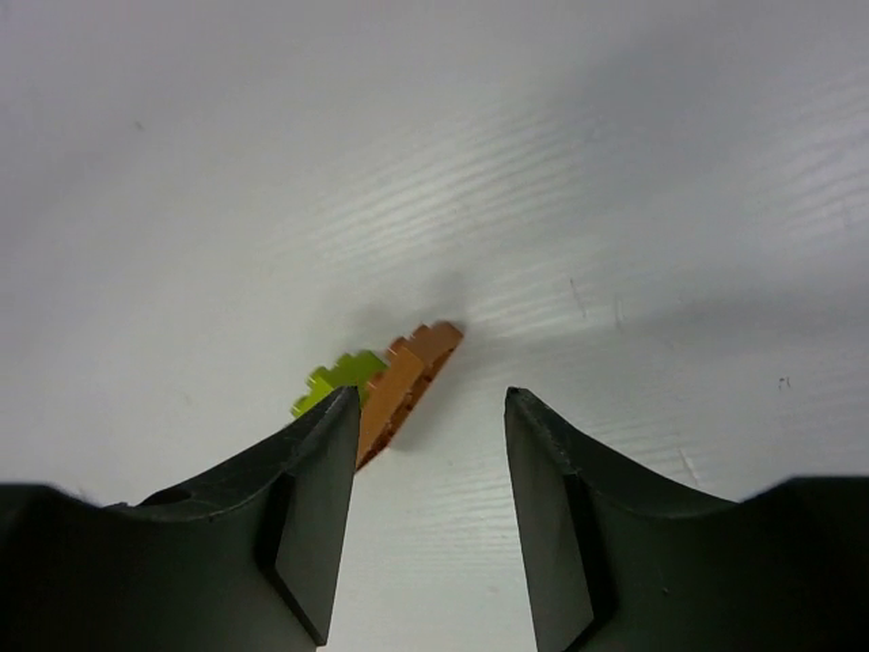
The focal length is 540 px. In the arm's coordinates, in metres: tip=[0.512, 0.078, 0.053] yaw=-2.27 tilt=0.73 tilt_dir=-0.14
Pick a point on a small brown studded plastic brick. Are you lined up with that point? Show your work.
Small brown studded plastic brick: pixel (421, 356)
Where the gripper would land if it went straight down: (486, 353)
Gap right in the picture ≈ -0.013 m
Gap up in the picture ≈ 0.005 m
Picture right, in the arm's axes = (cos(yaw), sin(yaw)) = (cos(-2.27), sin(-2.27)) = (-0.644, -0.765)
Picture up, in the arm's axes = (-sin(yaw), cos(yaw)) = (0.765, -0.644)
Move = gap right · picture right + gap up · picture up = -0.013 · (-0.644, -0.765) + 0.005 · (0.765, -0.644) = (0.012, 0.007) m
New position = tip + move = (0.512, 0.078) + (0.012, 0.007) = (0.524, 0.085) m
Distance to move = √(0.012² + 0.007²) = 0.014 m
Lined up (within 0.02 m)? 0.014 < 0.02, so yes
